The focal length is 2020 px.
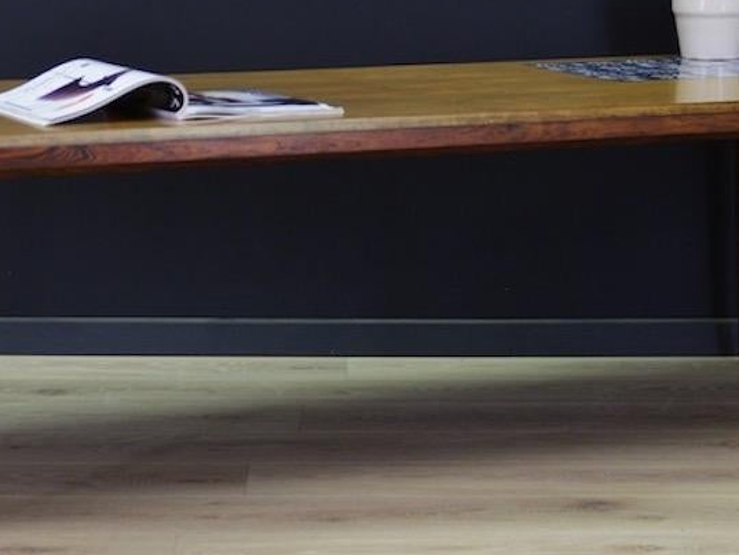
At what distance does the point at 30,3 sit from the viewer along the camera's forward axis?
152 inches

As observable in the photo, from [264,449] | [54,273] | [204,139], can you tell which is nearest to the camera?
[204,139]

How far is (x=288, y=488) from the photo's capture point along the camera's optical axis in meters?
3.10

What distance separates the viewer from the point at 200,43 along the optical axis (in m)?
3.88

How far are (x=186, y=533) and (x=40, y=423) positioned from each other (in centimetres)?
68

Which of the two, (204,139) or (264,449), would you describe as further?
(264,449)

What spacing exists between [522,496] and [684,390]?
76 centimetres

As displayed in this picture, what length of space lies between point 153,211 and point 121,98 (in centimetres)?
119

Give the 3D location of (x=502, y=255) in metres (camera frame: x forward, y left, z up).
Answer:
(3.98, -0.26, 0.04)

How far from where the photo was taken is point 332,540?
2840mm

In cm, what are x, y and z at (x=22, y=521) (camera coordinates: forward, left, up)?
(293, 50, -35)

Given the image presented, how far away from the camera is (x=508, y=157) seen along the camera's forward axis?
3959 millimetres

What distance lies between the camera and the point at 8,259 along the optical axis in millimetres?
3948

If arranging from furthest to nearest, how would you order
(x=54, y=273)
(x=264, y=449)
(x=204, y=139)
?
(x=54, y=273) → (x=264, y=449) → (x=204, y=139)

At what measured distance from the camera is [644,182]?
3.97 m

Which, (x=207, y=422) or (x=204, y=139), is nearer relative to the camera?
(x=204, y=139)

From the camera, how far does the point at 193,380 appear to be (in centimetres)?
379

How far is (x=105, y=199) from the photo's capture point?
394 centimetres

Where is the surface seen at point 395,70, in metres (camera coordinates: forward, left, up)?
(3.51, -0.05, 0.36)

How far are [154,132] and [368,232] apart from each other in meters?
1.33

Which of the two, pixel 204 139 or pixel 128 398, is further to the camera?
pixel 128 398

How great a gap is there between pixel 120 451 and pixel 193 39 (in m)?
0.94

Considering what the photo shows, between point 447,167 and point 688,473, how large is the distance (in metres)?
1.00
